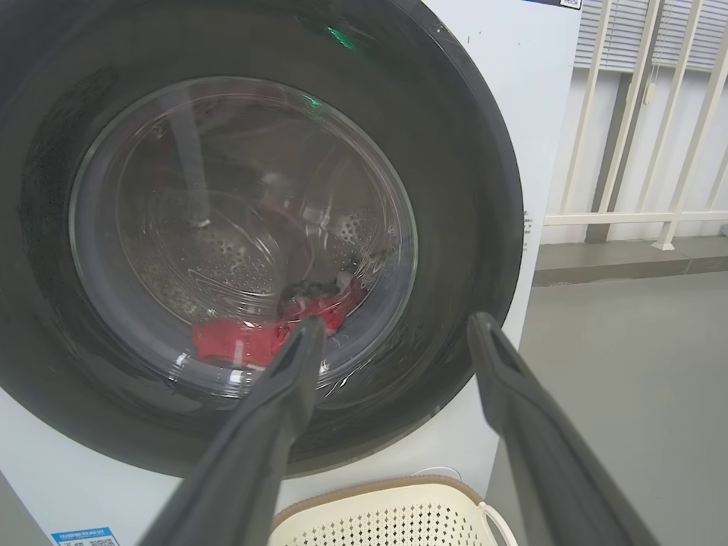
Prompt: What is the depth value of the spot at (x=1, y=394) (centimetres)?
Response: approximately 35.5 cm

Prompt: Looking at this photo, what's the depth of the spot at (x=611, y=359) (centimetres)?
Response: approximately 91.9 cm

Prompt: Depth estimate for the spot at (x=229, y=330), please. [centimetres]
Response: approximately 43.9 cm

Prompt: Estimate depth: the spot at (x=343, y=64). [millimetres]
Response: approximately 270 mm

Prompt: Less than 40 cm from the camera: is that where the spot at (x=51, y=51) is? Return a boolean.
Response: true

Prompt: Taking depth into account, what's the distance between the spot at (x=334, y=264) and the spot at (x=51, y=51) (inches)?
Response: approximately 11.2 in

